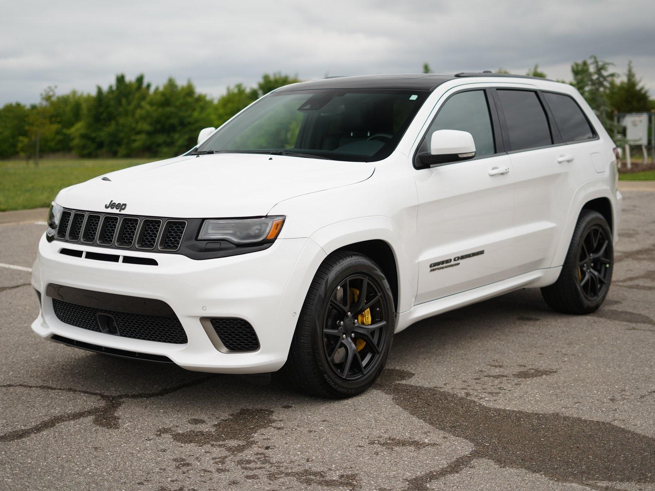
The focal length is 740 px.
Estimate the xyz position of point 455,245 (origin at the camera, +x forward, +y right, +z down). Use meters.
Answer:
(4.83, 0.83, 0.00)

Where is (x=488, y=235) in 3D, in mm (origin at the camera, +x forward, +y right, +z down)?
(5110, 1108, -71)

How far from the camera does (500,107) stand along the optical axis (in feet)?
18.0

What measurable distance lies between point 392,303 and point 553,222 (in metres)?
1.99

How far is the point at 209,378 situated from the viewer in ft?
14.9

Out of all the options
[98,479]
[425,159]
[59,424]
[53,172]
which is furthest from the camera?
[53,172]

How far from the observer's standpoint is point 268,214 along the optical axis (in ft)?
12.2

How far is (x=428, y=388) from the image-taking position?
439cm

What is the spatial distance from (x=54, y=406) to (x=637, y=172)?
68.7 ft

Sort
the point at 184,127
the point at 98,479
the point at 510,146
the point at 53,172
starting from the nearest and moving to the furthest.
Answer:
the point at 98,479, the point at 510,146, the point at 53,172, the point at 184,127

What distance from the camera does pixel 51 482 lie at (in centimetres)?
314

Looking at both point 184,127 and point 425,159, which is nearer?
point 425,159

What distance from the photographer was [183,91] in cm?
7773

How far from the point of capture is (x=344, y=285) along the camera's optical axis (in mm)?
4109

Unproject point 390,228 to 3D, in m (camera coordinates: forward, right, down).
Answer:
(4.30, 0.36, -0.10)

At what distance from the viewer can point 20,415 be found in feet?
12.8

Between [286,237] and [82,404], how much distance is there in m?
1.49

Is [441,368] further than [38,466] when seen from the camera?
Yes

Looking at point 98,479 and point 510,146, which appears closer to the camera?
point 98,479

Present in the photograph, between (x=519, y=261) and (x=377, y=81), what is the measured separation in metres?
1.66

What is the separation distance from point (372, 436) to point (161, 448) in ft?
3.34

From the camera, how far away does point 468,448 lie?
353 centimetres

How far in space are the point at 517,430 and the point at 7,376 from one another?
3.03 m
